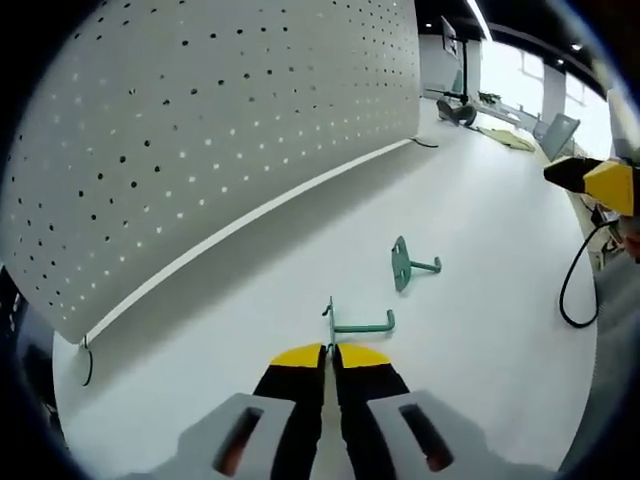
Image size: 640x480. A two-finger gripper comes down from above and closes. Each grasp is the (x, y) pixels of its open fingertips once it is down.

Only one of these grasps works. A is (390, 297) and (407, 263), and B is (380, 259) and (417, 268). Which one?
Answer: B

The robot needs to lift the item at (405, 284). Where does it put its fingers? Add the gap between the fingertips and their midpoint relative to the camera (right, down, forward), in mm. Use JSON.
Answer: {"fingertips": [[379, 268], [417, 268]], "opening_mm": 31, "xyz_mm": [57, 18, 156]}

